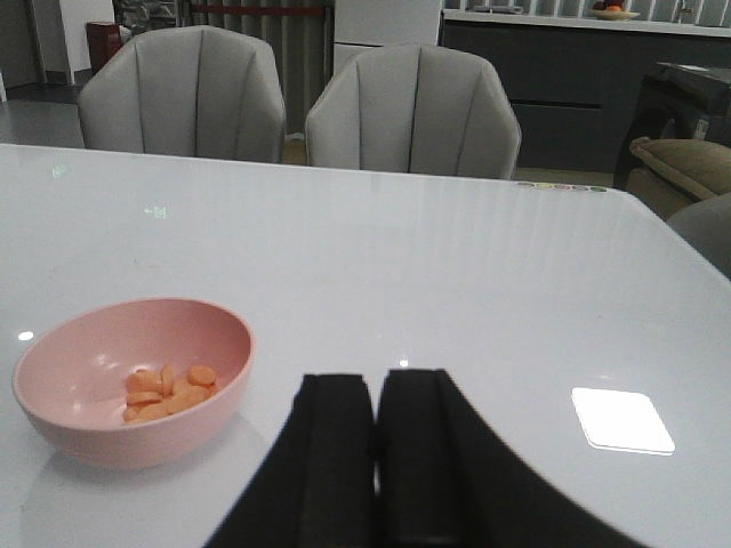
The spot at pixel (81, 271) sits 553 millimeters from the camera.
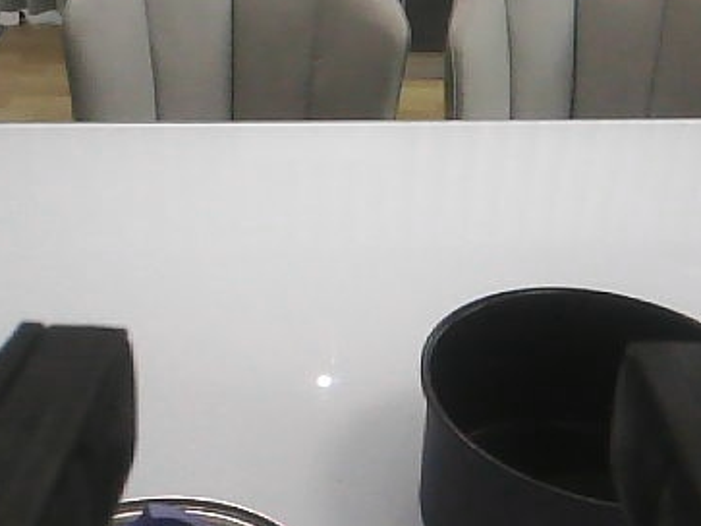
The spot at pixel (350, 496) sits 500 millimeters from the camera.
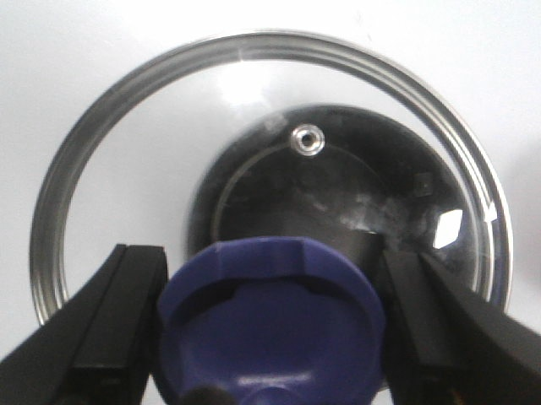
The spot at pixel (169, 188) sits 318 millimeters from the camera.
